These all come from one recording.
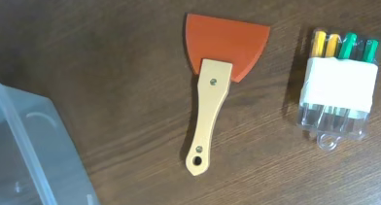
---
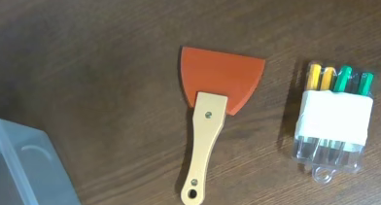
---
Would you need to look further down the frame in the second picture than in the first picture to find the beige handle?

Yes

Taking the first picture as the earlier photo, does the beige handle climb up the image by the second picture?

No

